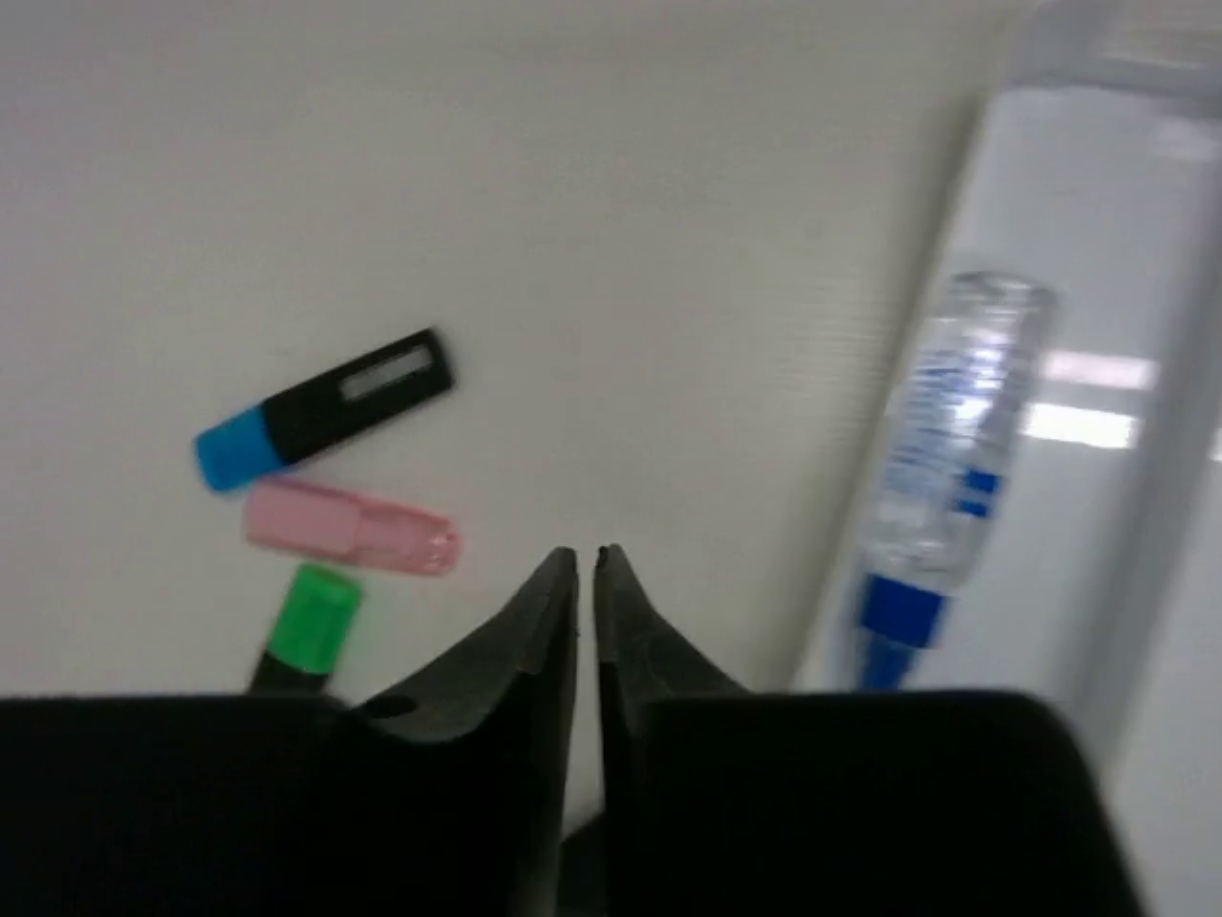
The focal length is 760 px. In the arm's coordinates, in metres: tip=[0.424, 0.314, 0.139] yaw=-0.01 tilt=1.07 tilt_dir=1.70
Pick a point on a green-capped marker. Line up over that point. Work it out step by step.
Green-capped marker: pixel (319, 606)
Where the gripper would land: (678, 576)
Gap right in the picture ≈ -0.126 m
Gap up in the picture ≈ -0.008 m
Picture right, in the arm's axes = (cos(yaw), sin(yaw)) = (cos(-0.01), sin(-0.01)) = (1.000, -0.010)
Picture up, in the arm's axes = (-sin(yaw), cos(yaw)) = (0.010, 1.000)
Move = gap right × picture right + gap up × picture up = -0.126 × (1.000, -0.010) + (-0.008) × (0.010, 1.000) = (-0.126, -0.007) m
New position = tip + move = (0.424, 0.314) + (-0.126, -0.007) = (0.298, 0.307) m
Length of the move = √((-0.126)² + (-0.007)²) = 0.126 m
Lined up already (within 0.02 m)? 0.126 ≥ 0.02, so no
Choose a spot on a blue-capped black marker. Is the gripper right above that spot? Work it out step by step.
Blue-capped black marker: pixel (405, 373)
Where the gripper would land: (678, 576)
Gap right in the picture ≈ -0.094 m
Gap up in the picture ≈ 0.073 m
Picture right, in the arm's axes = (cos(yaw), sin(yaw)) = (cos(-0.01), sin(-0.01)) = (1.000, -0.010)
Picture up, in the arm's axes = (-sin(yaw), cos(yaw)) = (0.010, 1.000)
Move = gap right × picture right + gap up × picture up = -0.094 × (1.000, -0.010) + 0.073 × (0.010, 1.000) = (-0.093, 0.074) m
New position = tip + move = (0.424, 0.314) + (-0.093, 0.074) = (0.331, 0.388) m
Length of the move = √((-0.093)² + 0.074²) = 0.119 m
Lined up (within 0.02 m)? 0.119 ≥ 0.02, so no
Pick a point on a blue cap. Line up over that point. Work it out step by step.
Blue cap: pixel (235, 453)
Where the gripper would land: (678, 576)
Gap right in the picture ≈ -0.161 m
Gap up in the picture ≈ 0.047 m
Picture right, in the arm's axes = (cos(yaw), sin(yaw)) = (cos(-0.01), sin(-0.01)) = (1.000, -0.010)
Picture up, in the arm's axes = (-sin(yaw), cos(yaw)) = (0.010, 1.000)
Move = gap right × picture right + gap up × picture up = -0.161 × (1.000, -0.010) + 0.047 × (0.010, 1.000) = (-0.161, 0.049) m
New position = tip + move = (0.424, 0.314) + (-0.161, 0.049) = (0.263, 0.363) m
Length of the move = √((-0.161)² + 0.049²) = 0.168 m
Lined up already (within 0.02 m)? 0.168 ≥ 0.02, so no
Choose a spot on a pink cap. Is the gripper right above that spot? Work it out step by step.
Pink cap: pixel (298, 516)
Where the gripper would land: (678, 576)
Gap right in the picture ≈ -0.136 m
Gap up in the picture ≈ 0.024 m
Picture right, in the arm's axes = (cos(yaw), sin(yaw)) = (cos(-0.01), sin(-0.01)) = (1.000, -0.010)
Picture up, in the arm's axes = (-sin(yaw), cos(yaw)) = (0.010, 1.000)
Move = gap right × picture right + gap up × picture up = -0.136 × (1.000, -0.010) + 0.024 × (0.010, 1.000) = (-0.136, 0.025) m
New position = tip + move = (0.424, 0.314) + (-0.136, 0.025) = (0.288, 0.339) m
Length of the move = √((-0.136)² + 0.025²) = 0.138 m
Lined up (within 0.02 m)? 0.138 ≥ 0.02, so no
